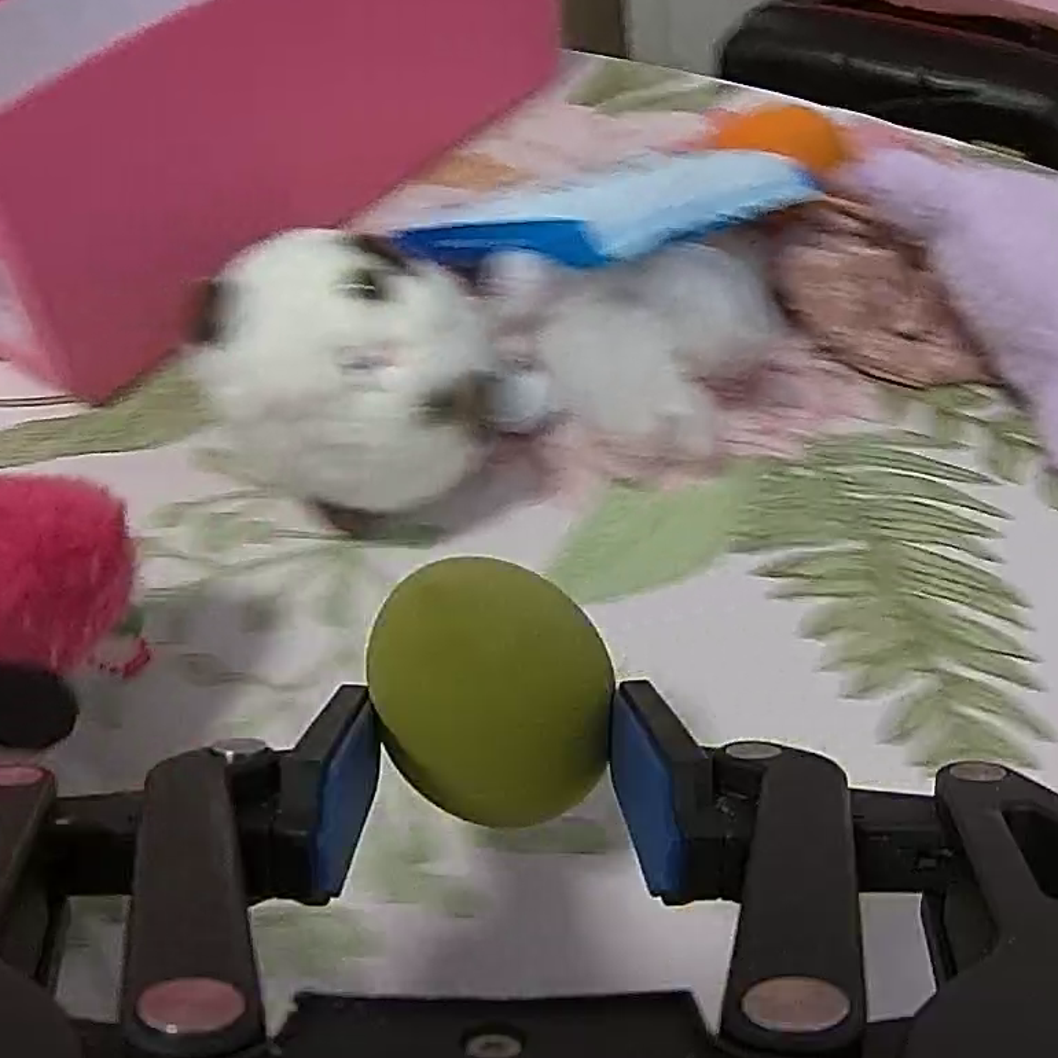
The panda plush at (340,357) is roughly seven centimetres across.
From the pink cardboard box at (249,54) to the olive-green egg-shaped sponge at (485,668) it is twenty-six centimetres.
